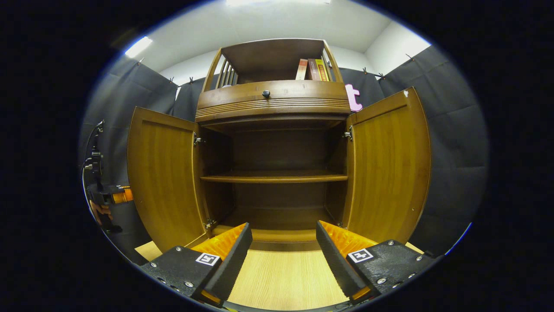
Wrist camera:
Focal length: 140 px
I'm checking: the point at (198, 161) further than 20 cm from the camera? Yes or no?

yes

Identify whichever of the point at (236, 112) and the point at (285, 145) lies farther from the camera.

point at (285, 145)

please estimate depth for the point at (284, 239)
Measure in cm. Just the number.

47.5

